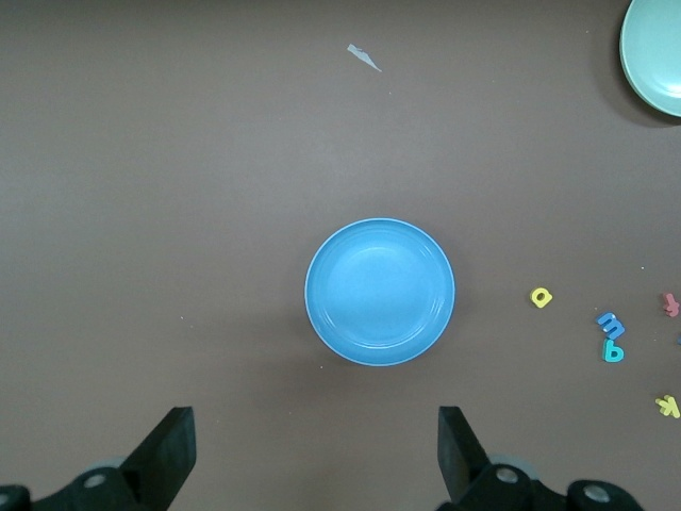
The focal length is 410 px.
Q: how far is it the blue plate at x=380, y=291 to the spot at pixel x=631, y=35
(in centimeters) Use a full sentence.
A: The direct distance between the blue plate at x=380, y=291 and the spot at pixel x=631, y=35 works out to 46.1 cm.
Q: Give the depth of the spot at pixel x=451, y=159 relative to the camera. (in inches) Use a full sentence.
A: Relative to the camera, the spot at pixel x=451, y=159 sits at a depth of 21.7 in.
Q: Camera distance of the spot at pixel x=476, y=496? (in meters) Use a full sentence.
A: Along the camera's viewing axis, the spot at pixel x=476, y=496 is 0.097 m out.
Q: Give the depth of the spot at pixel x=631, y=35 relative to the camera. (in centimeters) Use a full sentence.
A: In camera coordinates, the spot at pixel x=631, y=35 has a depth of 52.6 cm.
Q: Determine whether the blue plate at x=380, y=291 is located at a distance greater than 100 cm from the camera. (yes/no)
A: No.
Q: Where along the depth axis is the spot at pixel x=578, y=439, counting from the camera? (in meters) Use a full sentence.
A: The depth of the spot at pixel x=578, y=439 is 0.584 m.
